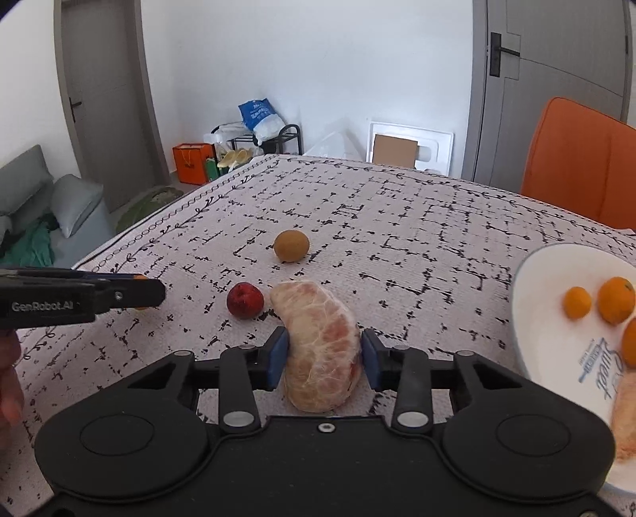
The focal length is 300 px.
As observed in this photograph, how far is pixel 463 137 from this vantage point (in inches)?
52.37

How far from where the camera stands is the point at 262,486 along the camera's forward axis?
0.126ft

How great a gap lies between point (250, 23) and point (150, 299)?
6.775ft

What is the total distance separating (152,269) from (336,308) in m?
0.19

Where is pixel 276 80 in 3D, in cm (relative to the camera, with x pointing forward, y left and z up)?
(162.4, 32.1, 116.8)

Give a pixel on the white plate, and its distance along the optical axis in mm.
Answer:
(545, 318), 162 mm

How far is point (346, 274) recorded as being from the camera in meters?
0.22

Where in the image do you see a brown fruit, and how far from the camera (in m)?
(291, 245), 0.228 m

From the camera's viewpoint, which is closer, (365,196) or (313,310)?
(313,310)

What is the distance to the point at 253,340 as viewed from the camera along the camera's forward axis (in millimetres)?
182

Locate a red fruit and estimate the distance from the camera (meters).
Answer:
(245, 300), 0.184 meters

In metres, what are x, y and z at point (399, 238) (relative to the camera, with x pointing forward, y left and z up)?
(0.256, -0.064, 0.021)

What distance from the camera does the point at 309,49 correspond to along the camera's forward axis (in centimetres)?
141.3

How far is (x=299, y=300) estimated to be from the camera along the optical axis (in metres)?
0.14

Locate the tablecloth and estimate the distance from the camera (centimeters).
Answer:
(417, 223), 27.6 centimeters

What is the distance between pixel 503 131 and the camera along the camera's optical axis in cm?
119.1

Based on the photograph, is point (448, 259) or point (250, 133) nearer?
point (448, 259)

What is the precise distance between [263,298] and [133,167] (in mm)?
2695

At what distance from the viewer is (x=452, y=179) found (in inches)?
14.43

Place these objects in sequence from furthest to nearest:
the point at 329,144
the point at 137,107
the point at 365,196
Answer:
the point at 137,107 > the point at 329,144 > the point at 365,196

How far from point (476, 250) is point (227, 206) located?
10.74 inches
